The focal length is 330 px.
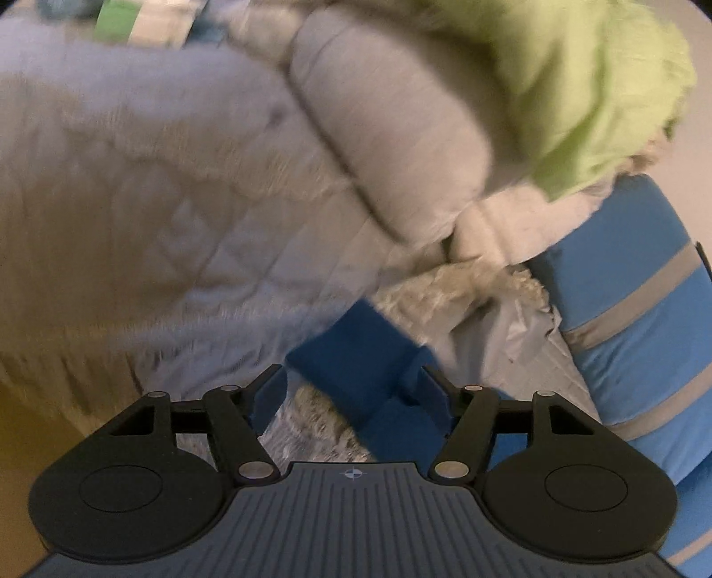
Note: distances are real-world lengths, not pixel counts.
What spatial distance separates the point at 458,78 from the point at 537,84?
82 mm

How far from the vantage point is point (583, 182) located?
0.609ft

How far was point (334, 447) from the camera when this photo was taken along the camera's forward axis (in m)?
0.170

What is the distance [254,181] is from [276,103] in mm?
135

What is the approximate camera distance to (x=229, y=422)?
0.078 m

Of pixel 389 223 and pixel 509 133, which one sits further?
pixel 389 223

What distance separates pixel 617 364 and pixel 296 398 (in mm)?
525

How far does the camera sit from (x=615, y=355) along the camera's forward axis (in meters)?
0.409

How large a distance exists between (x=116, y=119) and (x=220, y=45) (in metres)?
0.285

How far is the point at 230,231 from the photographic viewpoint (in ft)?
0.785

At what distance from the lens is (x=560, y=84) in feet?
0.503

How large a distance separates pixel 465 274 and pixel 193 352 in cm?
26.8

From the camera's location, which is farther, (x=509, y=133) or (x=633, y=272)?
(x=633, y=272)

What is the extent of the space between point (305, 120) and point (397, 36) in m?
0.147

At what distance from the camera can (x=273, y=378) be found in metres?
0.117

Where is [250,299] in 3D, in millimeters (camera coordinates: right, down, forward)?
(-75, 2, 234)

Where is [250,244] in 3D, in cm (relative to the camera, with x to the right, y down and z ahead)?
(-8.0, -4.1, 25.0)

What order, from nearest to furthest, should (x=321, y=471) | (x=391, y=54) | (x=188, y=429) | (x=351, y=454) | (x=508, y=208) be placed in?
(x=321, y=471)
(x=188, y=429)
(x=351, y=454)
(x=391, y=54)
(x=508, y=208)

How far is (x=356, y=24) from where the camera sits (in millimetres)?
262

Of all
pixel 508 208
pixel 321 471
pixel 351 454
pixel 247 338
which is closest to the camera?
pixel 321 471

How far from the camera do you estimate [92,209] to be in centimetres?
16.8

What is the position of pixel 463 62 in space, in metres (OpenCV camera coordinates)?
(0.095, -0.203, 0.221)

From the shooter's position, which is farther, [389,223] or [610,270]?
[610,270]
